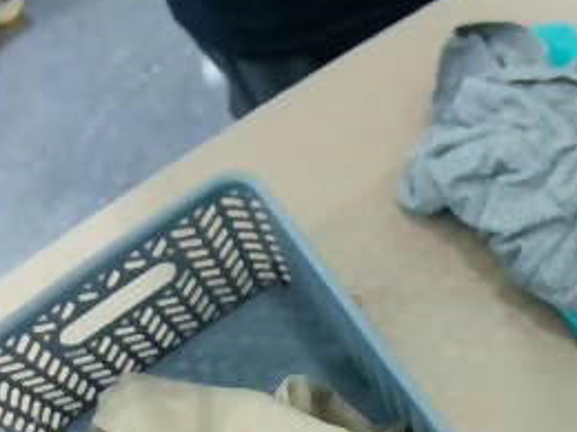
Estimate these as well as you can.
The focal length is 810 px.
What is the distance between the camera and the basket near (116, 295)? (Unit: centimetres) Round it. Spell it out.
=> fifty centimetres
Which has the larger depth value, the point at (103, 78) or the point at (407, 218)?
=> the point at (103, 78)
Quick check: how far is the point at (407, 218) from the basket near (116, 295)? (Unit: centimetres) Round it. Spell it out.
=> twenty-one centimetres
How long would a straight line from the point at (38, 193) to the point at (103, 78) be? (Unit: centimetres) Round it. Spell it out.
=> thirty-three centimetres
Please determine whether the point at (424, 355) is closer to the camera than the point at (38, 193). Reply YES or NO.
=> YES
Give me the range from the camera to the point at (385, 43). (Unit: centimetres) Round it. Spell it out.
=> sixty-four centimetres
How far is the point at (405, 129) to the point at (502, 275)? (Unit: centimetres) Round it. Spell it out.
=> fourteen centimetres
